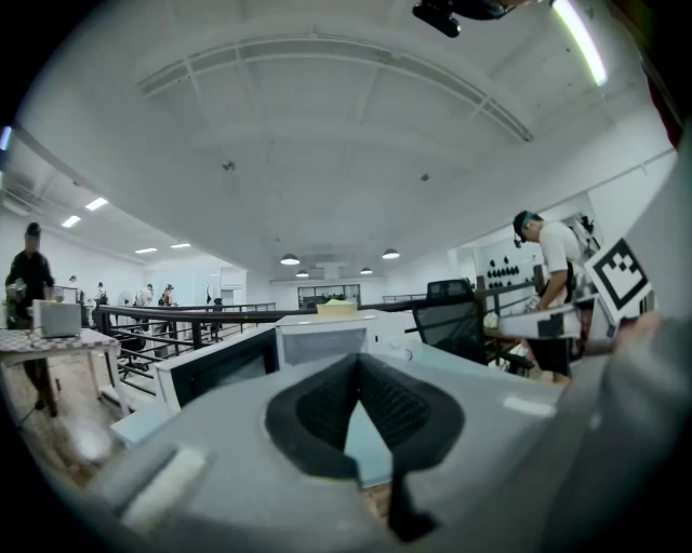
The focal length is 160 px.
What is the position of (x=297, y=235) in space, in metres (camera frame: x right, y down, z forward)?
(-1.713, -1.205, 4.962)

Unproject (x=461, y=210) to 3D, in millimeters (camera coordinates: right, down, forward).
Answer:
(2547, -1496, 3268)

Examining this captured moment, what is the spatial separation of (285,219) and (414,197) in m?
3.421

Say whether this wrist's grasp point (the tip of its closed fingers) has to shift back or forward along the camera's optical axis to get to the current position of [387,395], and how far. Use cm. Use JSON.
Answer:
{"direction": "back", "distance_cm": 3.5}

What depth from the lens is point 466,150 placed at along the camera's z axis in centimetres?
235.9

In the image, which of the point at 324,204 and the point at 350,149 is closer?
the point at 350,149

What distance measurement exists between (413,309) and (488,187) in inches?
135.63

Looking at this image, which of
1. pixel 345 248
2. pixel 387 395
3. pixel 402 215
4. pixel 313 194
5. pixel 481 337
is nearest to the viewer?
pixel 387 395

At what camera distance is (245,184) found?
279.7 cm

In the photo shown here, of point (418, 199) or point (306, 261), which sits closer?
point (418, 199)

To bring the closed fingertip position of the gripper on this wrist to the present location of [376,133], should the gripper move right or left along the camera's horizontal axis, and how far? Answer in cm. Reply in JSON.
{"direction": "right", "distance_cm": 40.7}

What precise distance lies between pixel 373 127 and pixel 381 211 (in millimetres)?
2271

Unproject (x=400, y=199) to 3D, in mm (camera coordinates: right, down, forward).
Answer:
(1229, -1896, 3842)

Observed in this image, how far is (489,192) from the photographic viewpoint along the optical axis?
2.587 metres

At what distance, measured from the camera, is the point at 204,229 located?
2.628 m

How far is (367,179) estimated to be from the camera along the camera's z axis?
324.7 centimetres

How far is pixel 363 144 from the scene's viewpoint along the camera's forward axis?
2.432 metres

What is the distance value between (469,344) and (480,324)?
6.72 inches

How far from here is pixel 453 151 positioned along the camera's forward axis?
2.442 meters

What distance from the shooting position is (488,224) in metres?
2.790

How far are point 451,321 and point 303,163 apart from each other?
132.63 inches

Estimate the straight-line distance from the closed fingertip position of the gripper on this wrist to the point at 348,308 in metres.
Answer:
0.587

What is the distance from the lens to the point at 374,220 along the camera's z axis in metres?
4.629

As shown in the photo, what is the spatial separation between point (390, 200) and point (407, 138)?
1642 millimetres

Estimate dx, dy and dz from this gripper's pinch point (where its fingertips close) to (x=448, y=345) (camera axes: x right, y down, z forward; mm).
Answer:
(684, 462, 916)

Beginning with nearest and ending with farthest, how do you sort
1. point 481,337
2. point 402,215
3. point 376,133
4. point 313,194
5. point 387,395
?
point 387,395, point 481,337, point 376,133, point 313,194, point 402,215

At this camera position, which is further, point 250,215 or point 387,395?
point 250,215
